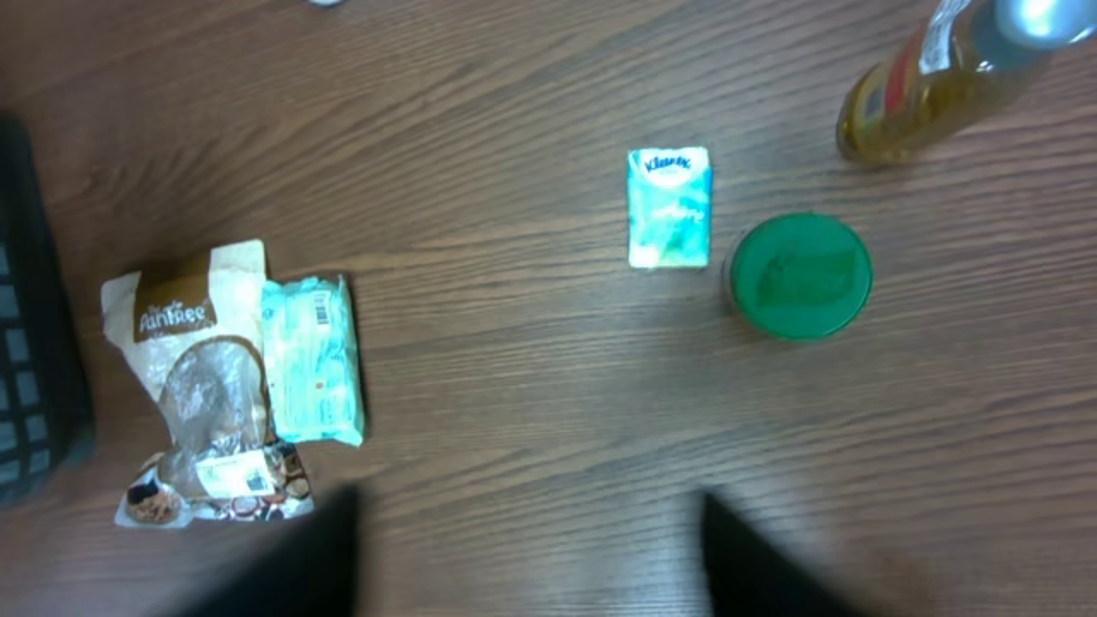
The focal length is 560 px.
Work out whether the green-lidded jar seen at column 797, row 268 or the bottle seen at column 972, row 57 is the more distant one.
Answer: the green-lidded jar
